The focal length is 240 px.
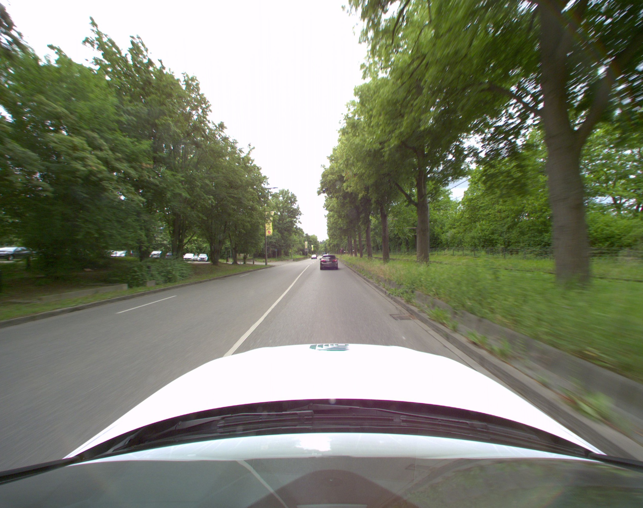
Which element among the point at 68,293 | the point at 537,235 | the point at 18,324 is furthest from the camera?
the point at 537,235

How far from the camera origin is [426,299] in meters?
6.27

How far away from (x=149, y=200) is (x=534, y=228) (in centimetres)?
3044

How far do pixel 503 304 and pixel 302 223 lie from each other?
58.3 metres

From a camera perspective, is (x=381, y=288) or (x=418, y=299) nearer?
(x=418, y=299)

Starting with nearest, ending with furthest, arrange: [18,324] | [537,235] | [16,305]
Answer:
1. [18,324]
2. [16,305]
3. [537,235]

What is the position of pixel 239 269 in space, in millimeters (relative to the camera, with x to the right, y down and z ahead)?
(-9529, 1806, 26552)

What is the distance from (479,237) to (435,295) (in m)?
29.0

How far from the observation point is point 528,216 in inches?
887

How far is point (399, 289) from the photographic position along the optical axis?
26.0ft

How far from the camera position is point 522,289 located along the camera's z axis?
4285 millimetres

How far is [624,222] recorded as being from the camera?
15510 mm

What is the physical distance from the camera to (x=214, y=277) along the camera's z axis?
17034 millimetres

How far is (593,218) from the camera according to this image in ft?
58.1

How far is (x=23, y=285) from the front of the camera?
9626mm

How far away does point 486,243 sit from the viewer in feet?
94.0

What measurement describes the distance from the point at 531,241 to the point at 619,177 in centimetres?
774

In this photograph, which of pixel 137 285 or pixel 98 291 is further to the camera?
pixel 137 285

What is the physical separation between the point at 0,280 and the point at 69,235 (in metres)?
2.91

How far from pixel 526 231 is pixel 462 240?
11644mm

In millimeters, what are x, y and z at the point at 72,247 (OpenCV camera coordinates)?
(-11145, -202, 10577)

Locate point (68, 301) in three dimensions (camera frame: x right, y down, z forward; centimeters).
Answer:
(-876, 166, 819)

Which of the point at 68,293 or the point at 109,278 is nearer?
the point at 68,293
